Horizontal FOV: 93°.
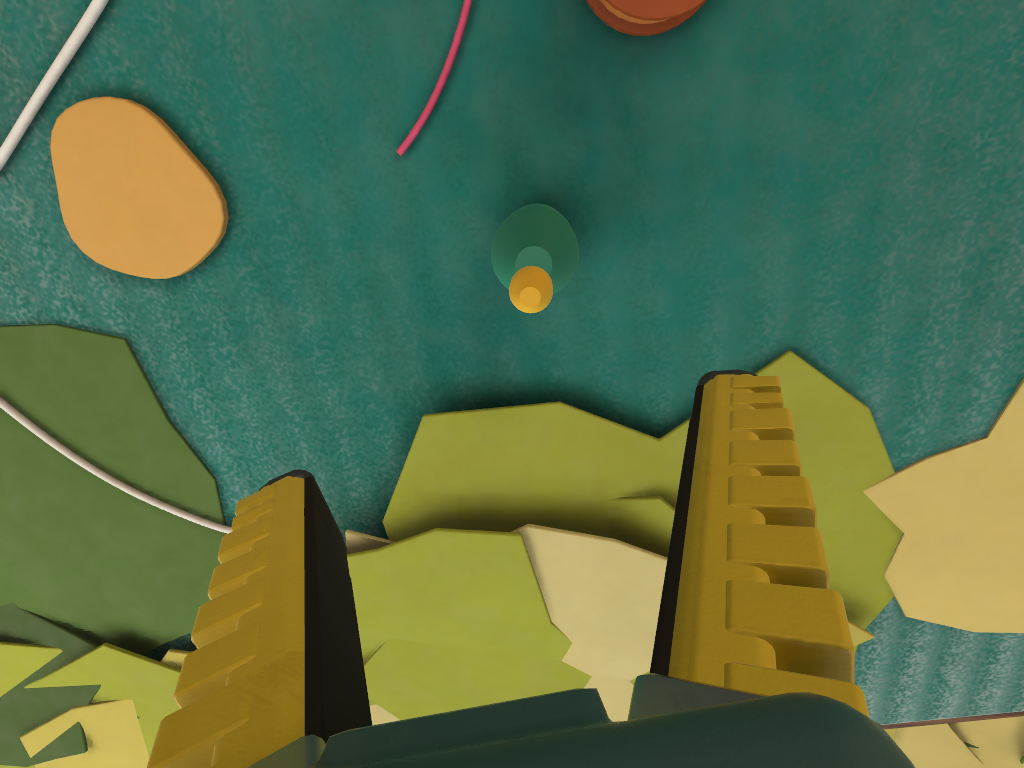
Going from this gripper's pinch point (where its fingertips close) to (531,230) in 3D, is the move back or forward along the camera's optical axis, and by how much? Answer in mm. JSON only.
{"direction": "forward", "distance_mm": 185}

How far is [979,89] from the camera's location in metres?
0.383

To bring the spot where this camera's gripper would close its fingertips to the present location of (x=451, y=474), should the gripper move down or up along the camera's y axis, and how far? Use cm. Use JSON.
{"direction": "down", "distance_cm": 7.4}

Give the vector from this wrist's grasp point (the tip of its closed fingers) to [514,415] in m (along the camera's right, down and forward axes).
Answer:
(0.004, 0.009, 0.355)

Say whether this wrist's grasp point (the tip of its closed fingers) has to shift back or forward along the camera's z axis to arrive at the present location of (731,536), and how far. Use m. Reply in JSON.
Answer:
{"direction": "back", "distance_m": 0.066}

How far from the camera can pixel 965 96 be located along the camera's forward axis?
15.16 inches

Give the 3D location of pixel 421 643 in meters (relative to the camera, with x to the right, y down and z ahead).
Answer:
(-0.116, 0.331, 0.618)

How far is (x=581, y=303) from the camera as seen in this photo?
0.469 m

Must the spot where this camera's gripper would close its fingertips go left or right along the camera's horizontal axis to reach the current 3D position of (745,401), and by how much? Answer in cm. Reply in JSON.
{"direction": "right", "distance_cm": 5.3}

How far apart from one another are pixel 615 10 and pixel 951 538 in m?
0.643

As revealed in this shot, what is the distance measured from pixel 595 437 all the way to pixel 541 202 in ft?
0.777

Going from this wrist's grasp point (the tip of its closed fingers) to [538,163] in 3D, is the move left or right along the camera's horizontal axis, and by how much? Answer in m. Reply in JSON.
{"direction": "right", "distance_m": 0.024}

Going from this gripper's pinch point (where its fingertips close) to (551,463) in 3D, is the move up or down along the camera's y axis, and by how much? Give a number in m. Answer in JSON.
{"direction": "down", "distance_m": 0.061}

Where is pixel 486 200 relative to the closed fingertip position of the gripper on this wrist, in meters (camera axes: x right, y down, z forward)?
(-0.022, -0.189, 0.299)

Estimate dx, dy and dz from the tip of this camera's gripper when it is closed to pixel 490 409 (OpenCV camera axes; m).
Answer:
(-0.021, 0.003, 0.354)

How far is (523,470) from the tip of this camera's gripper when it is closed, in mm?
387

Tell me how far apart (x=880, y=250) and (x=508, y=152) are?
344 mm

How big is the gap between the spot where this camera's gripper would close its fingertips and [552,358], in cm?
36.1

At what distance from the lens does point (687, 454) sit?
0.099 metres

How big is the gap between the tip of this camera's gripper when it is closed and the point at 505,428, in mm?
361
